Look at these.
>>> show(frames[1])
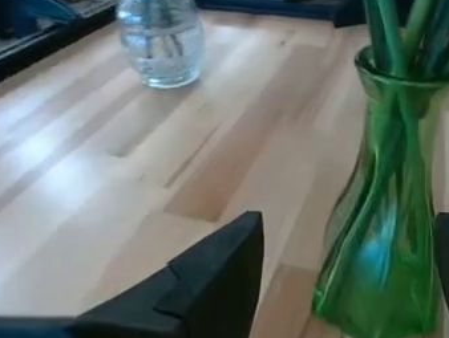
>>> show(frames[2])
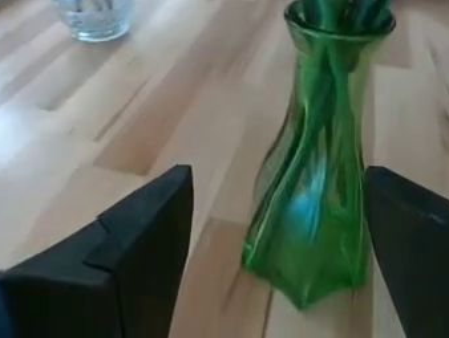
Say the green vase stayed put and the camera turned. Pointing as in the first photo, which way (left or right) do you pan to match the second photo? Right
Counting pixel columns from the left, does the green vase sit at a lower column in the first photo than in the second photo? No
